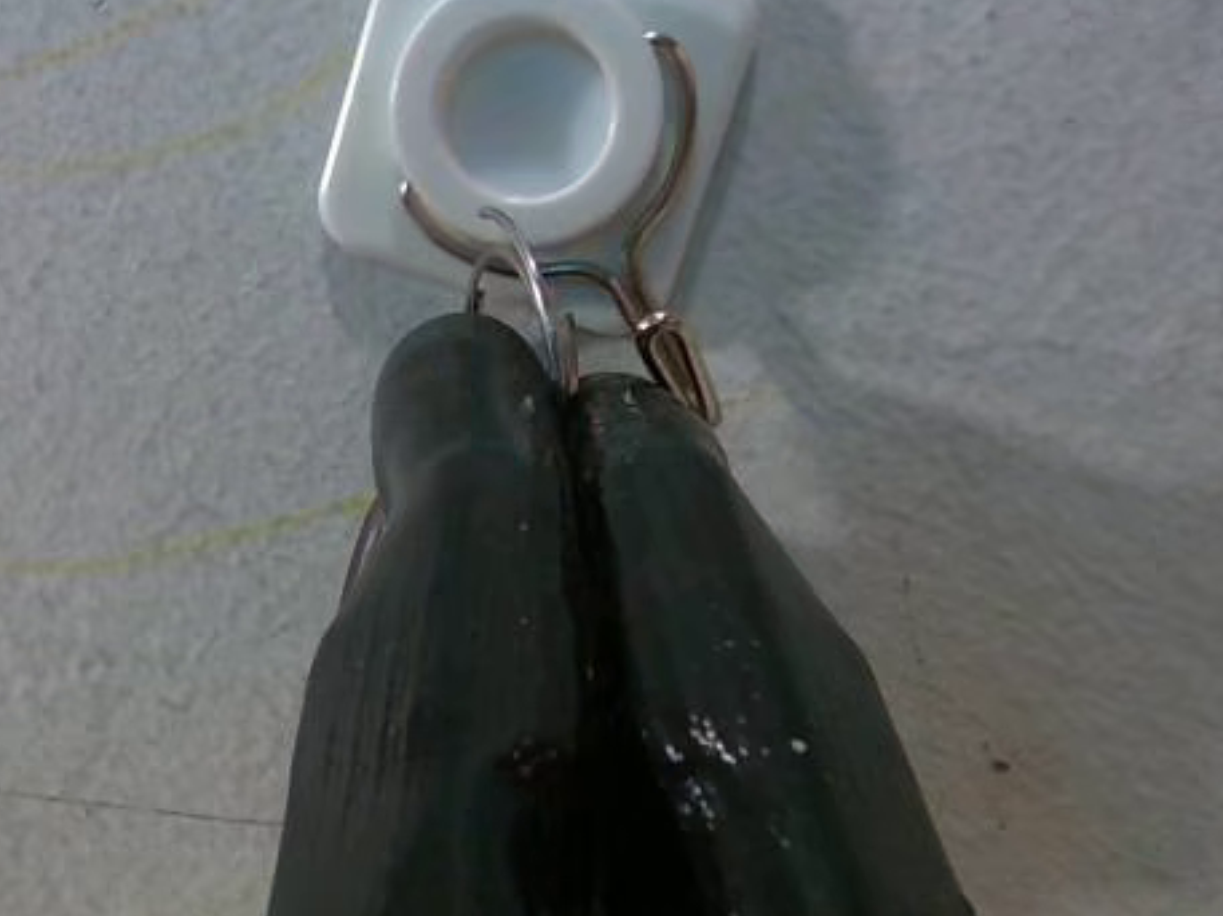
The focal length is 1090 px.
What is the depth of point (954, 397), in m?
0.126
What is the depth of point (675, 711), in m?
0.061
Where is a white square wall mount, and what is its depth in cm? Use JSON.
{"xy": [504, 84], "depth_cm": 12.1}
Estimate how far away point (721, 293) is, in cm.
12.7
